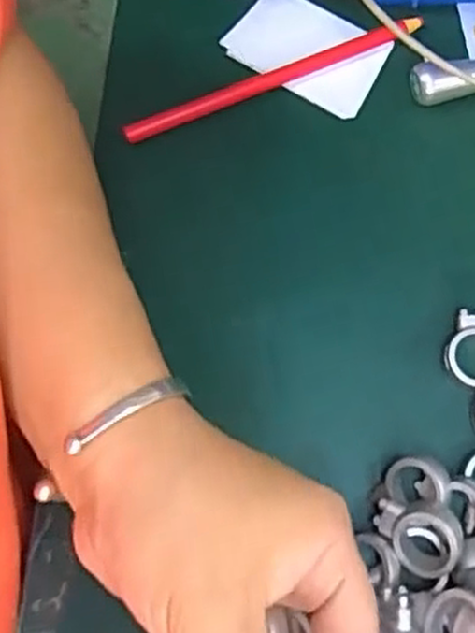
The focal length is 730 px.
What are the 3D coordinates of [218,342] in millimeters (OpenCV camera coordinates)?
(-7, 10, 361)

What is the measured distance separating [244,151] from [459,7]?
0.151 metres

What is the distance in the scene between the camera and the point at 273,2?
0.392 meters

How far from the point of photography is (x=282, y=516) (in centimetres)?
24.8

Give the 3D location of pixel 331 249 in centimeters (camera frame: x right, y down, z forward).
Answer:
(4.8, -3.4, 37.0)

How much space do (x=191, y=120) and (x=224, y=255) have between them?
0.073 m

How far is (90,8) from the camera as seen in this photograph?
50.91 inches

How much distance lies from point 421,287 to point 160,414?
157 millimetres

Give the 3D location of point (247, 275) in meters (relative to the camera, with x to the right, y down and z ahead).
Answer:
(0.006, -0.022, 0.369)

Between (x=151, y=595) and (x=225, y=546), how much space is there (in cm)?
2.4

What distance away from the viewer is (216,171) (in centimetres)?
37.7

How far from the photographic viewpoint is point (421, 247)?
1.192 feet

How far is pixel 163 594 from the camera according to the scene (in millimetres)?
238

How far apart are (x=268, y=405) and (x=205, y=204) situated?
0.337 ft

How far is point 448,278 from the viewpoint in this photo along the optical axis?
357 millimetres

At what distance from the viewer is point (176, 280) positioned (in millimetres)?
369

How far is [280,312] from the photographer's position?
36.4 cm
